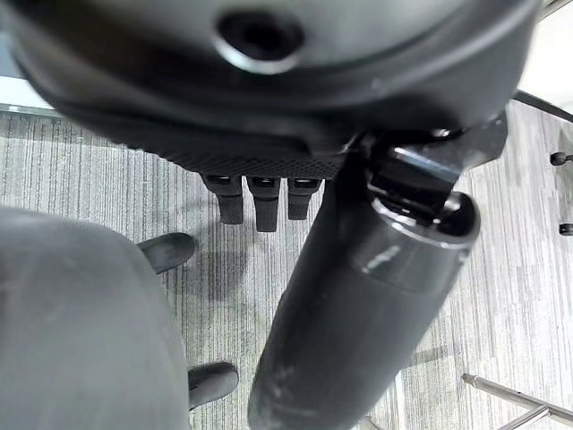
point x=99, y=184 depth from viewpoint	22.3 in.
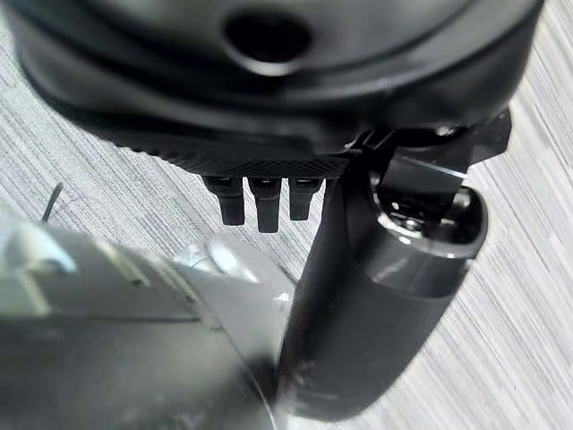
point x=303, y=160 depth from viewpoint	2.9 in.
